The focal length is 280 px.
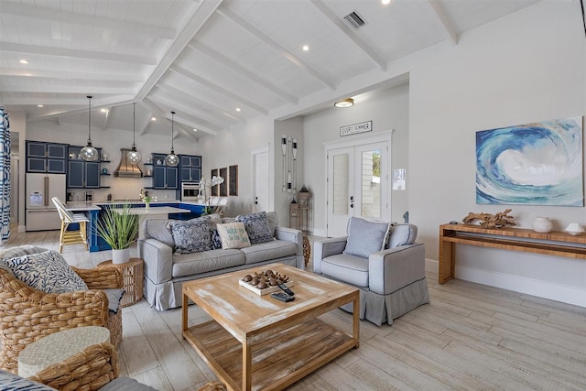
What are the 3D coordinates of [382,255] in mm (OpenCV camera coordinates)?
(833, 555, 2570)

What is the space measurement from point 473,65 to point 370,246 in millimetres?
2866

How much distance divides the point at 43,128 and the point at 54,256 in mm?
8967

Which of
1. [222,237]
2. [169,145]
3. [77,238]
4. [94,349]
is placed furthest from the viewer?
[169,145]

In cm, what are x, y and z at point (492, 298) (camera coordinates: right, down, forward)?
(231, 120, 320)

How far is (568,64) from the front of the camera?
3.05 m

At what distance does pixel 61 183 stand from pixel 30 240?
2.21 metres

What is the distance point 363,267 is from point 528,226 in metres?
2.25

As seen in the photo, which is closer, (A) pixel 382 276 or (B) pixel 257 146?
(A) pixel 382 276

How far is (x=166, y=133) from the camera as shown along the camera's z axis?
10.4m

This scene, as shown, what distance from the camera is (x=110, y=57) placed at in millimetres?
4770

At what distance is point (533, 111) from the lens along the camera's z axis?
326 cm

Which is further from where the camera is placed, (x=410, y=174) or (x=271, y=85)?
(x=271, y=85)

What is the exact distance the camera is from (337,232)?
670 cm

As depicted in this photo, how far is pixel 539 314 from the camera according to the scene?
2.80m

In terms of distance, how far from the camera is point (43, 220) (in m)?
7.80

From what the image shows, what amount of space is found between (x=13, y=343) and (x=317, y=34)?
4.62m

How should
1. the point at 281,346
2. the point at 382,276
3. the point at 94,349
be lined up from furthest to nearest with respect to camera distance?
1. the point at 382,276
2. the point at 281,346
3. the point at 94,349

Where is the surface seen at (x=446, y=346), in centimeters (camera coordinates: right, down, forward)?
(123, 121, 221)

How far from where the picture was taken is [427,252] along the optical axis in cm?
421

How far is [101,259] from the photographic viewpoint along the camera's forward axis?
4.80 metres

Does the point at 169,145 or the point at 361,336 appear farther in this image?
the point at 169,145

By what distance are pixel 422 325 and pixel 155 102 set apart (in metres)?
8.31
